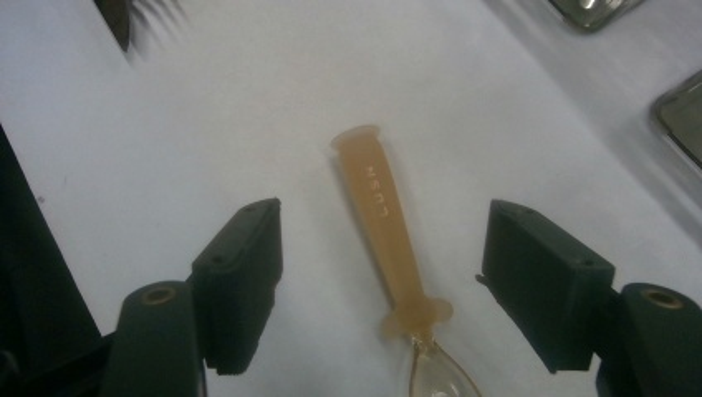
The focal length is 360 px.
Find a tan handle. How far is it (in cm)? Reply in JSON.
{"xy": [419, 310], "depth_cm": 13.2}
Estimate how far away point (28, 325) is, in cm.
14.2
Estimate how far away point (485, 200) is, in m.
0.150
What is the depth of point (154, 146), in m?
0.159
